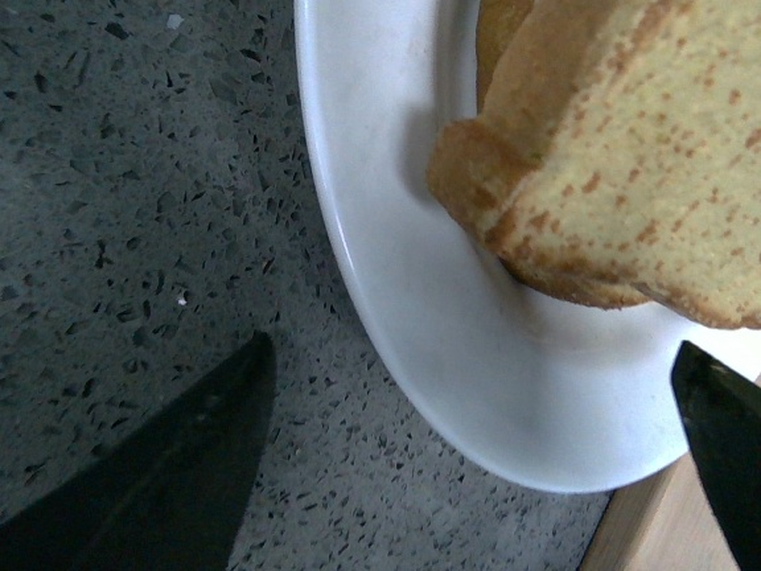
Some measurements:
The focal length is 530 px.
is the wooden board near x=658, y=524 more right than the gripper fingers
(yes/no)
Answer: yes
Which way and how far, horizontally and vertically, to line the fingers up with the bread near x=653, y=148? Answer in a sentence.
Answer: You'd go 2.1 centimeters to the right and 4.4 centimeters up.
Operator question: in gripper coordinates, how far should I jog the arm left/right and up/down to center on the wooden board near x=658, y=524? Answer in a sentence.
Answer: To line the gripper up with the wooden board near x=658, y=524 in its own frame, it should move 7.3 centimeters to the right and 10.5 centimeters down.
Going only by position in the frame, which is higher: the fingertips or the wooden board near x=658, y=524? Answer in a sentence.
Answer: The fingertips are higher in the frame.
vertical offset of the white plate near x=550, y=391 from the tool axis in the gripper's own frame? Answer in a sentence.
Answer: Jog 1.6 centimeters down.
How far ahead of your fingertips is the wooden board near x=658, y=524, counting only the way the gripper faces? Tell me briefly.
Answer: Something like 3.4 centimeters.
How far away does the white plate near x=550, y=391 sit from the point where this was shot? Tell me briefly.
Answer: Roughly 11.6 centimeters.
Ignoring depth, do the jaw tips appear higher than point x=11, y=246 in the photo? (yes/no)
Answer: No.
